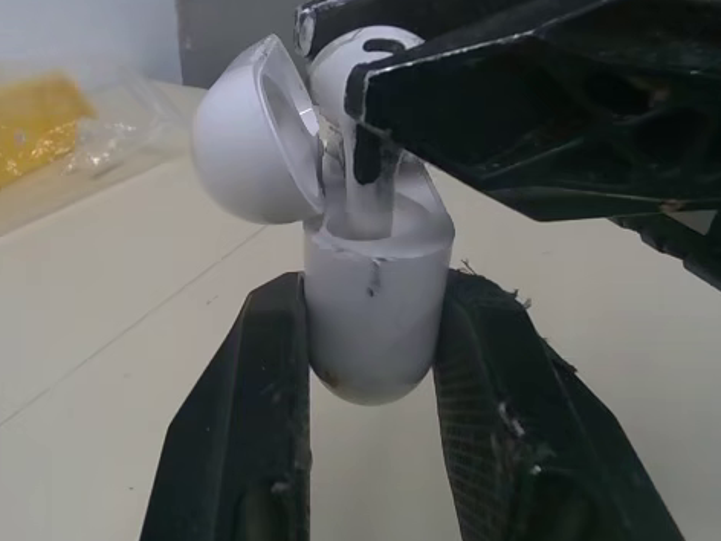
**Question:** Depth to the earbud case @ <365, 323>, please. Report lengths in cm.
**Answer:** around 7.8cm

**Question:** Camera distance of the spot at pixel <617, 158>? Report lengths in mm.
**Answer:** around 70mm

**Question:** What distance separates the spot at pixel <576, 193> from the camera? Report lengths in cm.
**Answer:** around 7.5cm

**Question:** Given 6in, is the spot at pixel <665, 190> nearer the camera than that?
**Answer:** yes

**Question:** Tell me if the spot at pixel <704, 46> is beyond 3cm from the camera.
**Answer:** yes

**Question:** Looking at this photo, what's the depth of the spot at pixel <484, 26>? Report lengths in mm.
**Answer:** around 62mm

